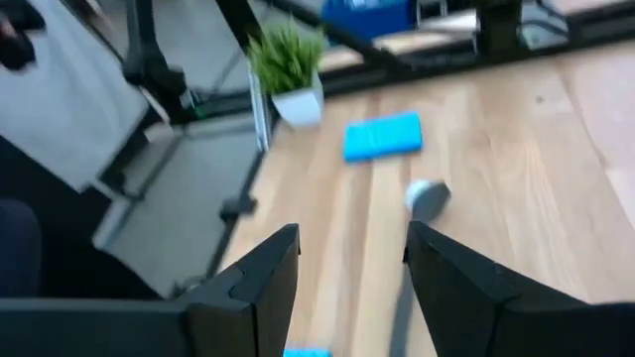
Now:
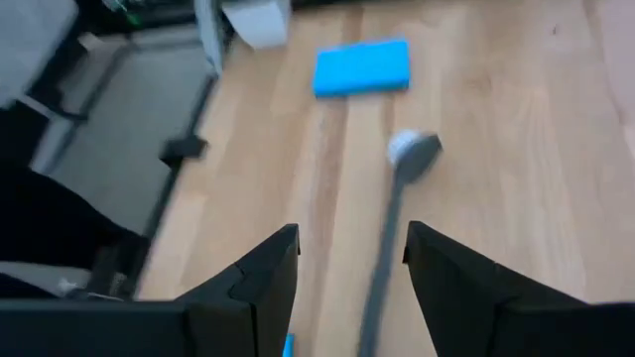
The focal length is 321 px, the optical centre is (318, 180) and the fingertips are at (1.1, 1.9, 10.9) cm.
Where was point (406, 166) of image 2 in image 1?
[419, 208]
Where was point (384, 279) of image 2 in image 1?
[407, 304]
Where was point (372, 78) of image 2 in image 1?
[391, 144]
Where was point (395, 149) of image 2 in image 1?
[410, 195]
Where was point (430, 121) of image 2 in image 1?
[440, 174]
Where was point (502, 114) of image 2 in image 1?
[502, 166]
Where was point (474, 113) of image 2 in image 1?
[479, 167]
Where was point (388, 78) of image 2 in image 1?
[404, 143]
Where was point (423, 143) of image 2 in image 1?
[432, 188]
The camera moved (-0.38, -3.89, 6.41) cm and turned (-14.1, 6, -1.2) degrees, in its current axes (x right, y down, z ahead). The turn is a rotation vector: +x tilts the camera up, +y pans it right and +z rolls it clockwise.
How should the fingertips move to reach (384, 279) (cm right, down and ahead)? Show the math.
Same point in image 1: (407, 304)
Lens distortion: small
With the camera's turn undone = (407, 304) rotated by (14.1, -6, 1.2) degrees = (366, 219)
Shift in y = 219 − 279 = -60 px
Pixels from centre = 219 − 180 = 39 px
Depth = (focal length × move down − pixels from centre × move ahead) ÷ shift = (321 × (-3.89) − 39 × 6.41) ÷ (-60) = (-1248.69 − 249.99) ÷ (-60) = -1498.68 ÷ (-60) = 25.0 cm
Right of the camera = (x − centre x) × depth ÷ focal length = (384 − 318) × 25.0 ÷ 321 = 5.1 cm
Down from the camera = (y − centre y) × depth ÷ focal length = (279 − 180) × 25.0 ÷ 321 = 7.7 cm
Offset = (right, down, depth) − fingertips = (5.1, 7.7, 25.0) − (1.1, 1.9, 10.9) = (4.0, 5.8, 14.1) cm
If I closed now, would that point be between the fingertips? no
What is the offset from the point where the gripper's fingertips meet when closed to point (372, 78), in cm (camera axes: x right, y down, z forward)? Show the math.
Same point in image 1: (391, 144)
Lens distortion: small
With the camera's turn undone = (391, 144) rotated by (14.1, -6, 1.2) degrees = (361, 63)
Shift in y = 63 − 78 = -15 px
Pixels from centre = 63 − 180 = -117 px
Depth = (focal length × move down − pixels from centre × move ahead) ÷ shift = (321 × (-3.89) − (-117) × 6.41) ÷ (-15) = (-1248.69 − (-749.97)) ÷ (-15) = -498.72 ÷ (-15) = 33.2 cm
Right of the camera = (x − centre x) × depth ÷ focal length = (372 − 318) × 33.2 ÷ 321 = 5.6 cm
Down from the camera = (y − centre y) × depth ÷ focal length = (78 − 180) × 33.2 ÷ 321 = -10.5 cm
Offset = (right, down, depth) − fingertips = (5.6, -10.5, 33.2) − (1.1, 1.9, 10.9) = (4.5, -12.4, 22.3) cm
If I closed now, would that point be between the fingertips? no
